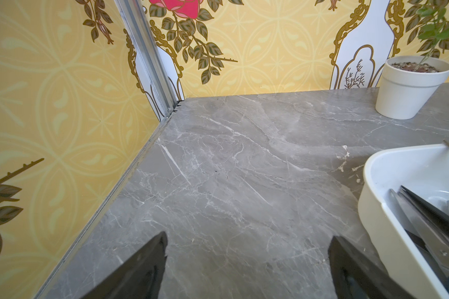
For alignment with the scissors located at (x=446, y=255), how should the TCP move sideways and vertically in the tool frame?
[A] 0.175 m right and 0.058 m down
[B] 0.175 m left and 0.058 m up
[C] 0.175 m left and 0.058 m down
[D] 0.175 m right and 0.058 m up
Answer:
[A] 0.175 m right and 0.058 m down
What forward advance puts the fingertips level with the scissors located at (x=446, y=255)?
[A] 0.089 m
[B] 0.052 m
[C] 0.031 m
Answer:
[C] 0.031 m
